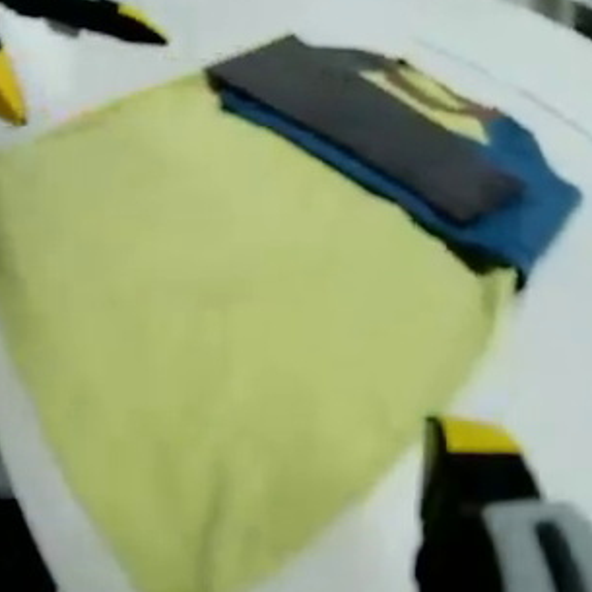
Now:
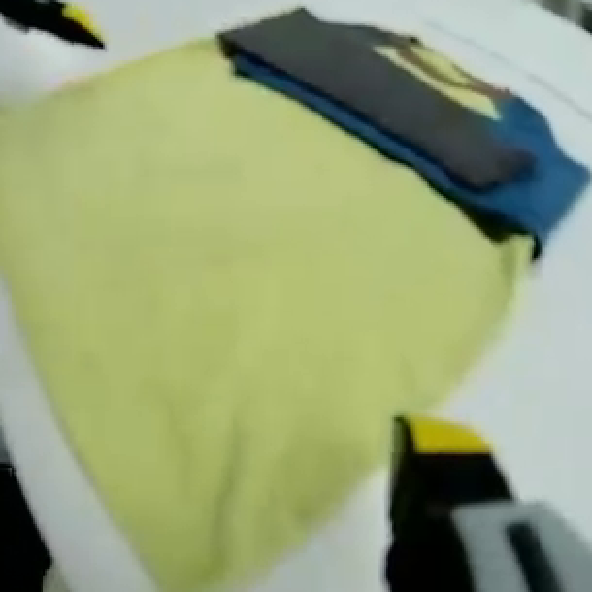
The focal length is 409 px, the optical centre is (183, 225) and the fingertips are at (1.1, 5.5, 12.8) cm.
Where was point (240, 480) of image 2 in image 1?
[226, 511]
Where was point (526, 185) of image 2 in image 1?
[513, 213]
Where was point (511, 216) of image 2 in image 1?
[494, 249]
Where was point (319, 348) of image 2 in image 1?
[302, 385]
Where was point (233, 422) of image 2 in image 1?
[219, 453]
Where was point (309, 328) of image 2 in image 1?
[293, 367]
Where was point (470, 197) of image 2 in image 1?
[454, 231]
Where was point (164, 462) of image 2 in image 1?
[154, 496]
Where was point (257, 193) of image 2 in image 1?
[241, 236]
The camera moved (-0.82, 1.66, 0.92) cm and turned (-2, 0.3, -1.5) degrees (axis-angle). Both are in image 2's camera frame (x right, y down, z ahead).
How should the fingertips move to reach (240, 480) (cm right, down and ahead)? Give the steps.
Match in image 1: (226, 511)
Lens distortion: too large to triangulate
Depth ≈ 12.5 cm
Right of the camera ≈ 2.1 cm
Down from the camera ≈ 9.2 cm
Offset = (right, down, depth) - fingertips = (2.1, 9.2, 12.5) - (1.1, 5.5, 12.8) = (1.0, 3.7, -0.3) cm
Is that point where the fingertips would close? no
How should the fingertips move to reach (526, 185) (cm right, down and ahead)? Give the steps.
Match in image 1: (513, 213)
Lens distortion: too large to triangulate
Depth ≈ 19.5 cm
Right of the camera ≈ 22.3 cm
Down from the camera ≈ -2.6 cm
Offset = (right, down, depth) - fingertips = (22.3, -2.6, 19.5) - (1.1, 5.5, 12.8) = (21.2, -8.1, 6.7) cm
Is that point where the fingertips would close? no
